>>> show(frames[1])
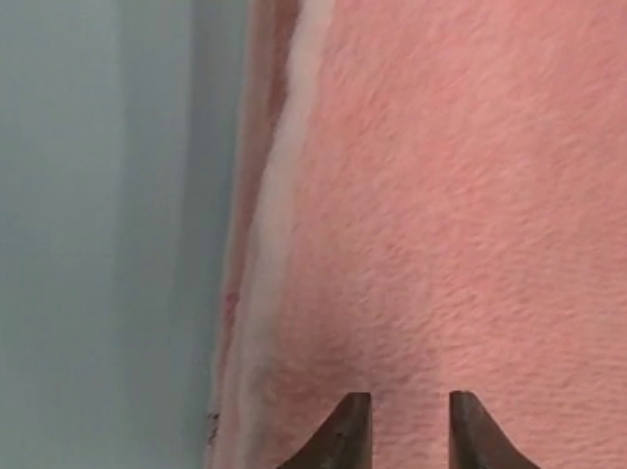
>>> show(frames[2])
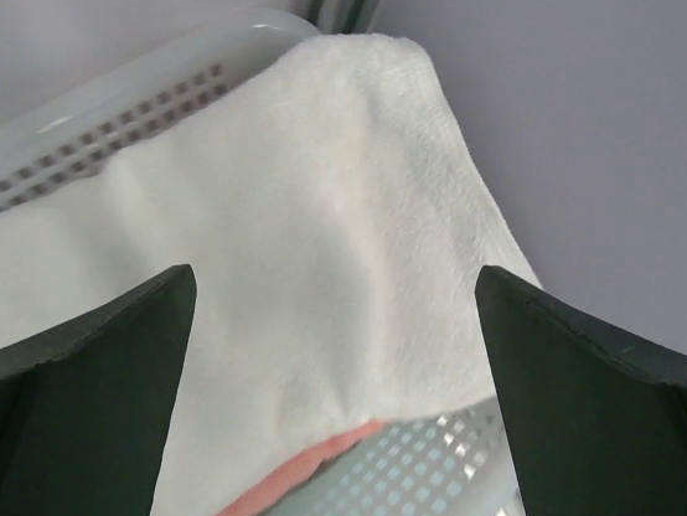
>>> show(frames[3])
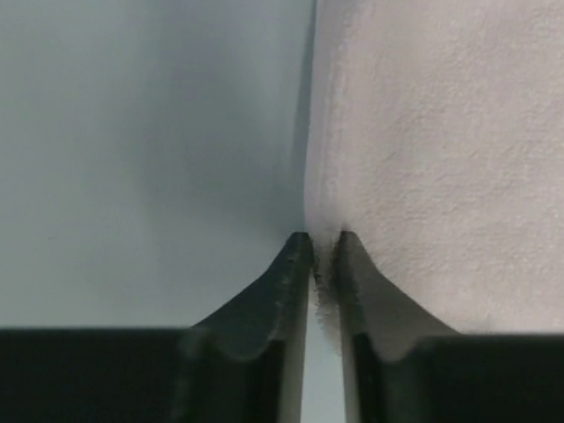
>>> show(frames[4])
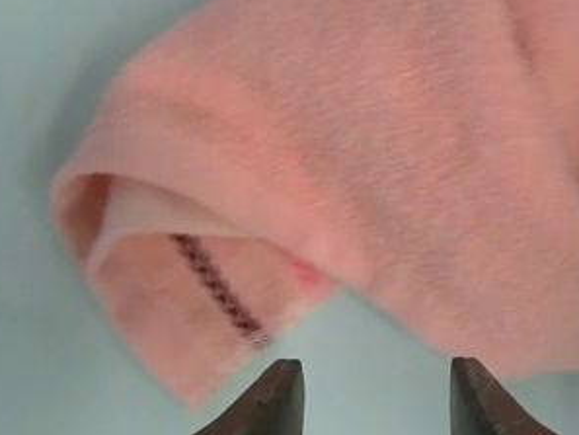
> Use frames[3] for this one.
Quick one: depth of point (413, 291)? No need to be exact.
15 cm
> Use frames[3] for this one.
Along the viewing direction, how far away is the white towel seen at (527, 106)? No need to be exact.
14 cm
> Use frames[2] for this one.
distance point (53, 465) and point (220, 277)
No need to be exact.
20 cm
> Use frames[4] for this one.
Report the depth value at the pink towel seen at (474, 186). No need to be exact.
25 cm
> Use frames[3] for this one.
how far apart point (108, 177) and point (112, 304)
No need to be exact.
4 cm
